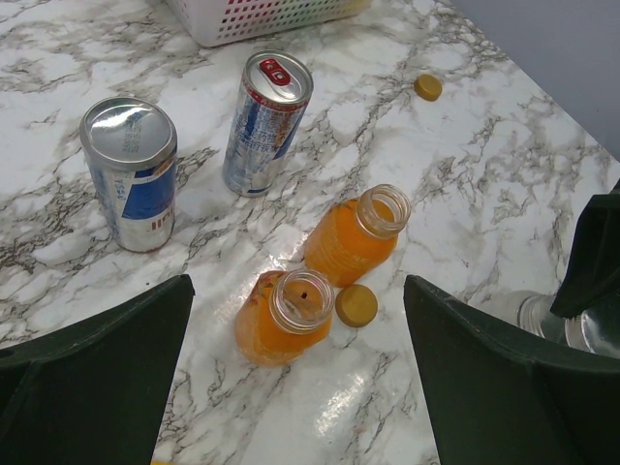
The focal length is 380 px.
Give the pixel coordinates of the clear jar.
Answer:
(542, 314)

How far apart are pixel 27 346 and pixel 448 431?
10.7 centimetres

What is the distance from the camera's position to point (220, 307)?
326mm

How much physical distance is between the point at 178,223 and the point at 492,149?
438 mm

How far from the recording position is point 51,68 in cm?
36.7

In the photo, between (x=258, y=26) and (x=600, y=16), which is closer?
(x=258, y=26)

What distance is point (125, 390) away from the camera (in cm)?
9.8

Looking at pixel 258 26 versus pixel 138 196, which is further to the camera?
pixel 258 26

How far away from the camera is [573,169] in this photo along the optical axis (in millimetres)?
583

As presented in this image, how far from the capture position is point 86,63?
15.00 inches

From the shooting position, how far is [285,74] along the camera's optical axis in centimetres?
27.6

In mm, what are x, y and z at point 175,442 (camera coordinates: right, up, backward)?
(-101, -151, -276)

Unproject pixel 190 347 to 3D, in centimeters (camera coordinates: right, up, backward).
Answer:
(-9.9, -8.9, -30.5)

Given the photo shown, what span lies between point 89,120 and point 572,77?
0.757 meters

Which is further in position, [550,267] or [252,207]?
[550,267]

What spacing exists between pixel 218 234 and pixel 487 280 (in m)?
0.305

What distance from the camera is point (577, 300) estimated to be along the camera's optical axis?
0.813 ft

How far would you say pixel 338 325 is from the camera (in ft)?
1.163
